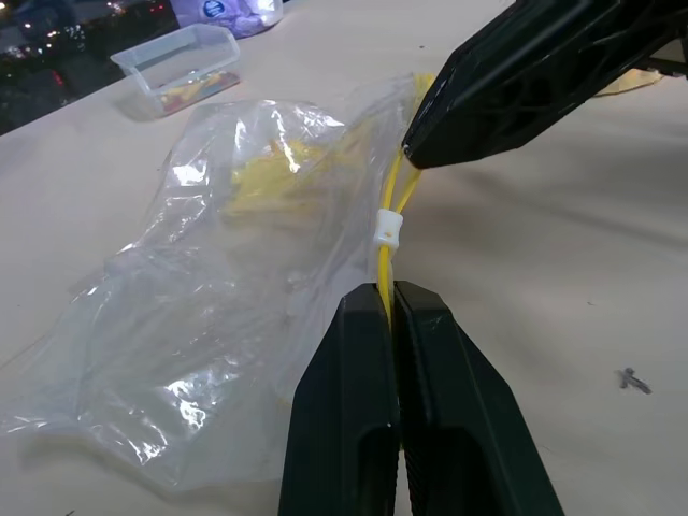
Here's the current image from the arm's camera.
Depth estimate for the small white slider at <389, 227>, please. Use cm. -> 10.2 cm.
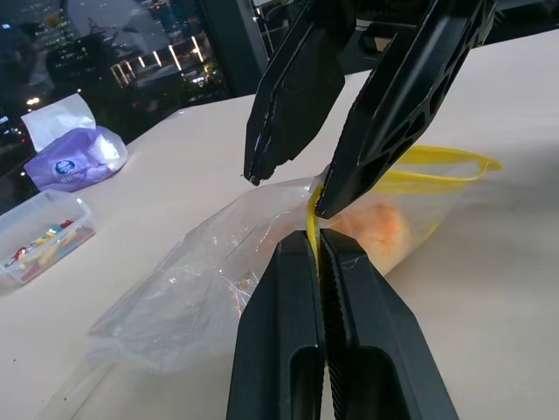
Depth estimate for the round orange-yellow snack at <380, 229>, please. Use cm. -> 15.8 cm.
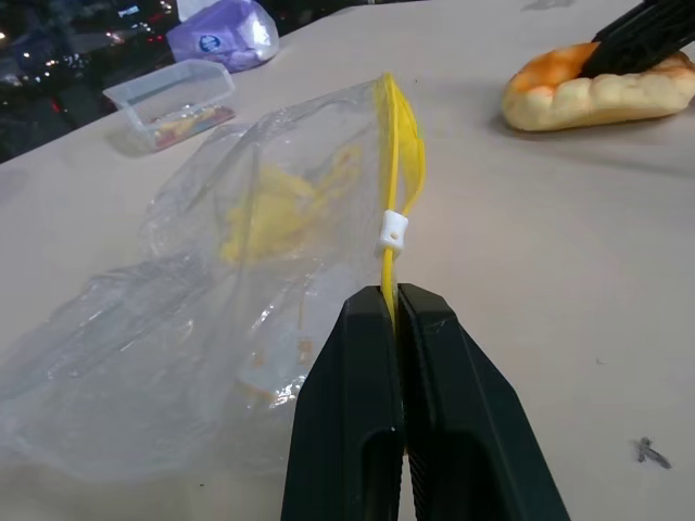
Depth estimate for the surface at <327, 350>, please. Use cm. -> 7.5 cm.
